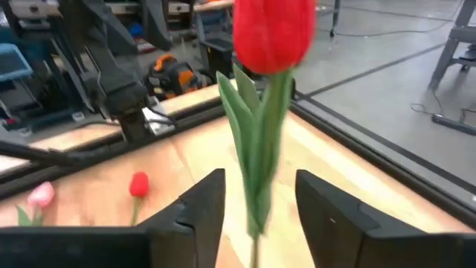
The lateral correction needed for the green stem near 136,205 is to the left.
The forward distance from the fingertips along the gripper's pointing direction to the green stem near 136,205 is 25.6 centimeters.
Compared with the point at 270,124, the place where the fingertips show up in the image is lower.
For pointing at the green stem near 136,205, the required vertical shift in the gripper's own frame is down.
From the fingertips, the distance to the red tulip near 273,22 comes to 6.3 centimeters.
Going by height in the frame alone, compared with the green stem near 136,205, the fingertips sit higher.
